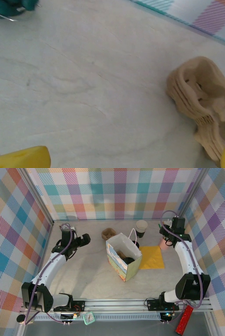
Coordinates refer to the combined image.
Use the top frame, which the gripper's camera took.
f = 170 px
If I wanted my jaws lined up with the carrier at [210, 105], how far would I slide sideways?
From here, 5.3 inches right.

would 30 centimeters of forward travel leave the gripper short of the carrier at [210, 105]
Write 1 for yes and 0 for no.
0

